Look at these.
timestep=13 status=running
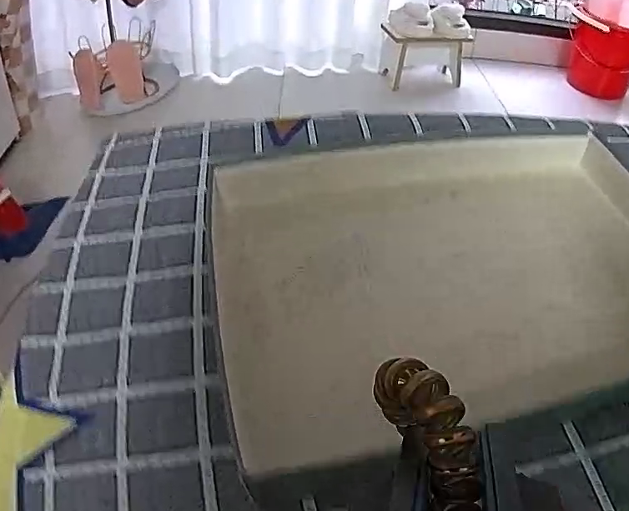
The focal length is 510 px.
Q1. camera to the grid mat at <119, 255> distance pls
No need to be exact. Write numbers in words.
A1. Thirty-one centimetres.

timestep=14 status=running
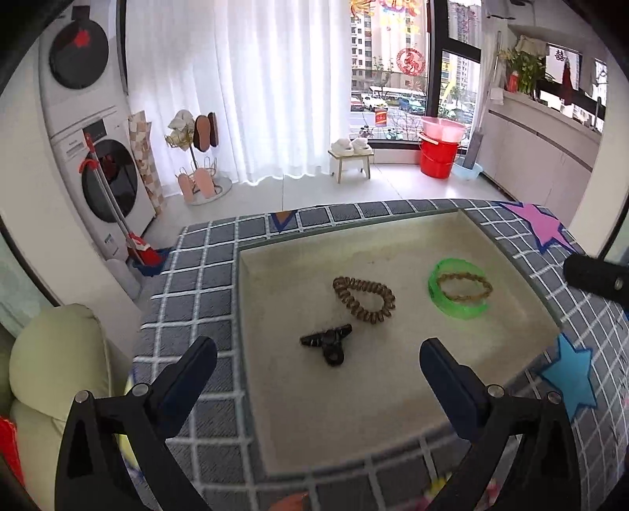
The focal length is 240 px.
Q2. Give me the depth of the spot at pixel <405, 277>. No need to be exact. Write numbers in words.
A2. Twenty-four centimetres.

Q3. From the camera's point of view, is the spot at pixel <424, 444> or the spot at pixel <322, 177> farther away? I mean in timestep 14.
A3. The spot at pixel <322, 177>.

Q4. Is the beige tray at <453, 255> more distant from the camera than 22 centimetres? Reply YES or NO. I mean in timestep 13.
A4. YES.

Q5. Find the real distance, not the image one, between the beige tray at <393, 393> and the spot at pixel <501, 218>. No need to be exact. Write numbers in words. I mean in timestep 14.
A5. Thirty-five centimetres.

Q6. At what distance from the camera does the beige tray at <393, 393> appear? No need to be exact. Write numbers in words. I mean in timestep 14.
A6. Sixteen centimetres.

